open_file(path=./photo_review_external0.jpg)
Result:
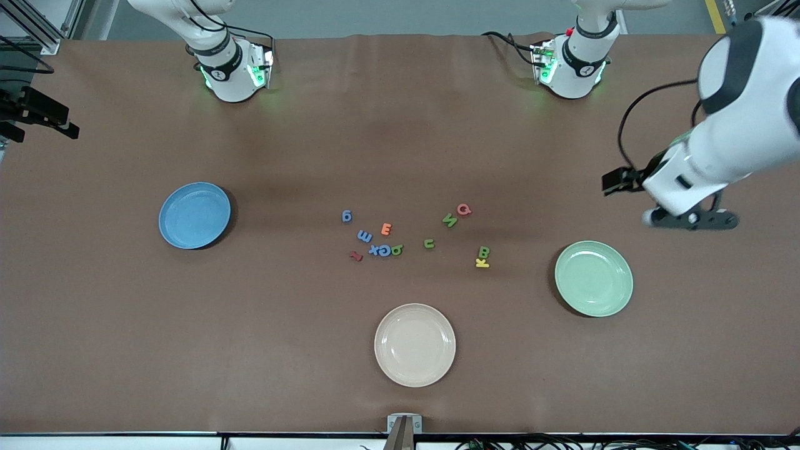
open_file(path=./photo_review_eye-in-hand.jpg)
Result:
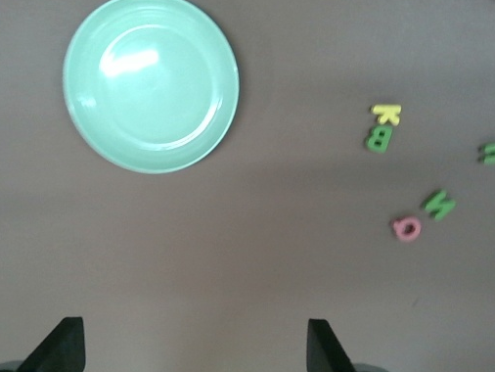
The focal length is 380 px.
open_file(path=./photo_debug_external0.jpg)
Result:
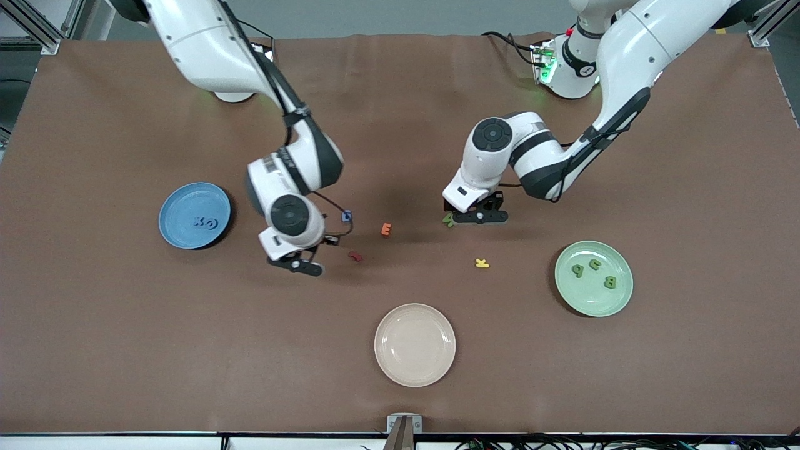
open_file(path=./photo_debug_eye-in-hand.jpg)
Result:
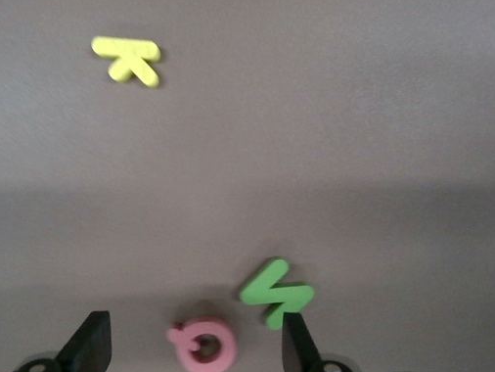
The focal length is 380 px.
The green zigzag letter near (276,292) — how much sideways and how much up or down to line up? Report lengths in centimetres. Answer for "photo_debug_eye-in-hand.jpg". Go 4.1 cm to the right and 0.8 cm up.
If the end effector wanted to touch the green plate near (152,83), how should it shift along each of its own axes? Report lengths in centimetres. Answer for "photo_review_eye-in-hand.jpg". I'd say 7.0 cm to the left, 17.1 cm up and 30.3 cm forward.
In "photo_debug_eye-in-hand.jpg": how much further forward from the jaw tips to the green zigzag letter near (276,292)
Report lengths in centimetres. About 4.0 cm along the axis.
